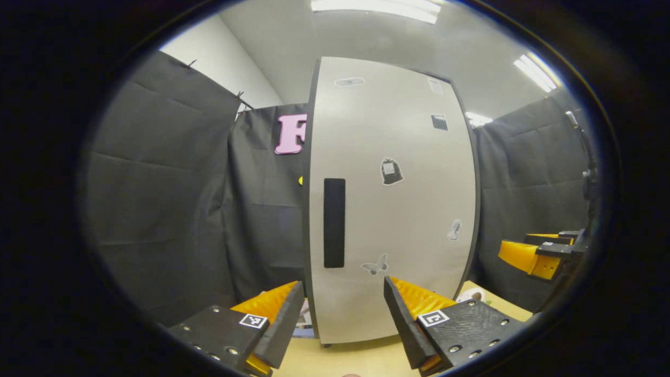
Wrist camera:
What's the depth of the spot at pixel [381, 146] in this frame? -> Roughly 311 millimeters
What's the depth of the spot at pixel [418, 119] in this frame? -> Roughly 313 millimeters
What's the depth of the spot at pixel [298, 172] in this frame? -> Roughly 1003 millimeters
